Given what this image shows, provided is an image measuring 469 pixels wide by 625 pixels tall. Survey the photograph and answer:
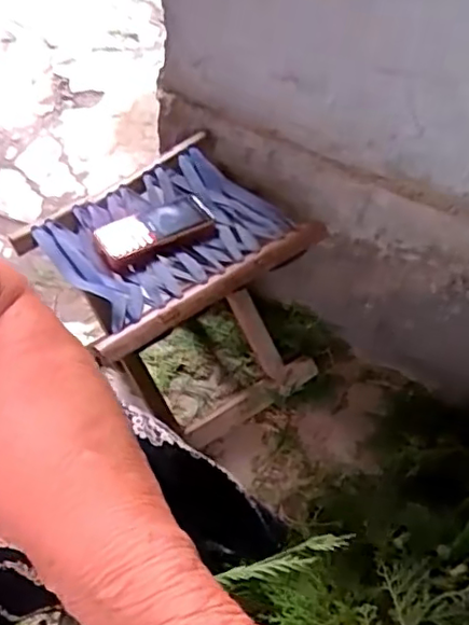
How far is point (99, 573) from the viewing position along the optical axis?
22.7 cm

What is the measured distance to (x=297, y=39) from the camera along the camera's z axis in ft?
2.317

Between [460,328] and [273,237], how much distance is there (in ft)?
0.806

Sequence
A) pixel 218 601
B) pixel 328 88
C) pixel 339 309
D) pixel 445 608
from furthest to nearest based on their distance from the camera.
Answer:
1. pixel 339 309
2. pixel 328 88
3. pixel 445 608
4. pixel 218 601

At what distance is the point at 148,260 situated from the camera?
679 mm

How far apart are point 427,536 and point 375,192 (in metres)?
0.361

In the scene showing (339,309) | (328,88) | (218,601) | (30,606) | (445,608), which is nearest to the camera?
(218,601)

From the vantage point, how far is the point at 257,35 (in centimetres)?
73.1

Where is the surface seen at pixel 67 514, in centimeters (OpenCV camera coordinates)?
(-6.2, 7.5, 23.4)

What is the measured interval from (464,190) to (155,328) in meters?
0.330

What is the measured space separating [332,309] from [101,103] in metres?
0.671

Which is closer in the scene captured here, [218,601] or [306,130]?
[218,601]

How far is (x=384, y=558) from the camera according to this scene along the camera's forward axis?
65.3cm

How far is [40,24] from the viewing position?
57.71 inches

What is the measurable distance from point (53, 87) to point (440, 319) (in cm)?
91.3

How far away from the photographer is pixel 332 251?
81.3 centimetres

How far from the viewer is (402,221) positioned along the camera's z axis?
728 mm

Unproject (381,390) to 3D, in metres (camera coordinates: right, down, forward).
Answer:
(0.185, 0.102, 0.854)

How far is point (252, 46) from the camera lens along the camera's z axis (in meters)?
0.744

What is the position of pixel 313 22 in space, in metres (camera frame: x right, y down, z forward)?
(0.074, -0.281, 0.683)

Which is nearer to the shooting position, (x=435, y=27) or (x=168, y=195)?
(x=435, y=27)

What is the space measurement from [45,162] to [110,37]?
1.328 ft

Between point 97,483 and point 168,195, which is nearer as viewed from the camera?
point 97,483
